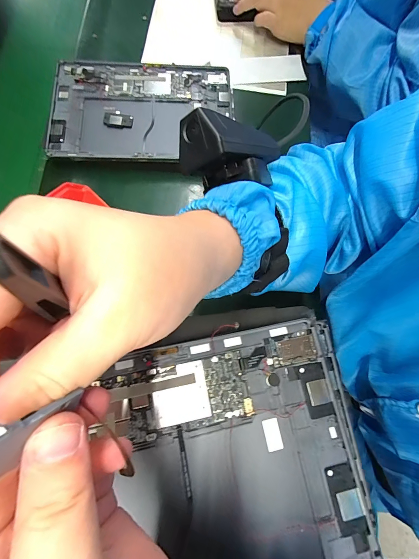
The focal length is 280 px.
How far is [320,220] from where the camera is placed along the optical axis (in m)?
0.195

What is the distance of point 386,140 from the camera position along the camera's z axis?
19.3 cm

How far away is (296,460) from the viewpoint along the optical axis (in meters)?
0.195

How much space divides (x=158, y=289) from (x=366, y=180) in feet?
0.618

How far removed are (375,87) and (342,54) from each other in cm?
6.9

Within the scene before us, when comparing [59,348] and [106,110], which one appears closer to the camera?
[59,348]

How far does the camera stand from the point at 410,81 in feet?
1.176

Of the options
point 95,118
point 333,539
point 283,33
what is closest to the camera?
point 333,539

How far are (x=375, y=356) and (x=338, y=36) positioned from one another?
44.9cm

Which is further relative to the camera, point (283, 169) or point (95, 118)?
point (95, 118)

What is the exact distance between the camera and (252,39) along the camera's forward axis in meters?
0.479

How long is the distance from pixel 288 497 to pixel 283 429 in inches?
1.69

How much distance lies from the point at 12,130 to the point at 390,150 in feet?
2.352

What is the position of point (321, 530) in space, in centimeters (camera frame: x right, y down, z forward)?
(7.5, 16.7, 18.5)

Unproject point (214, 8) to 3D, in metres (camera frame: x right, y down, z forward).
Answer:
(0.009, -0.456, 0.468)

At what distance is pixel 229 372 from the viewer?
0.671 feet

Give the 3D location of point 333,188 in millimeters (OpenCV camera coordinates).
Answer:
(93, -68, 207)

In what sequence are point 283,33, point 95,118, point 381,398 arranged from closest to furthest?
1. point 381,398
2. point 95,118
3. point 283,33

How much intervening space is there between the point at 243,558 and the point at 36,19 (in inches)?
31.53

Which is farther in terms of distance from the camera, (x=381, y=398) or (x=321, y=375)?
(x=381, y=398)

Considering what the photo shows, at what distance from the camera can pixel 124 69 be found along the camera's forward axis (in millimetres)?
407

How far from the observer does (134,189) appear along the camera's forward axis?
42.0cm

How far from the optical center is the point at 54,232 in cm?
8.5
